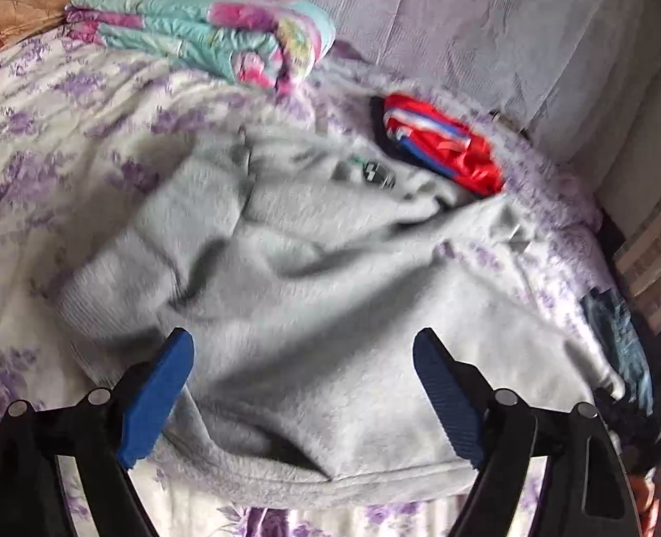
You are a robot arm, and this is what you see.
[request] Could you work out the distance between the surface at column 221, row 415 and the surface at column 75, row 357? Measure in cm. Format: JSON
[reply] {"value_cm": 7.4}
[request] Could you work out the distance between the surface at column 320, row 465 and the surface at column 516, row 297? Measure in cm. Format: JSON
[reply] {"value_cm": 34.3}
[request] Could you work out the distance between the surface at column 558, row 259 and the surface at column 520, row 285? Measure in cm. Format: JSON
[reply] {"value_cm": 31.9}
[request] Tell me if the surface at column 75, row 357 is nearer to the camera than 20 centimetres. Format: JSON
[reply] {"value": true}
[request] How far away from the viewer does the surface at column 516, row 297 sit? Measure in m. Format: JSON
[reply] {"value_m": 0.356}
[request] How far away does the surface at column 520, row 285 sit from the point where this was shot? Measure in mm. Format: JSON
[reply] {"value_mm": 389}
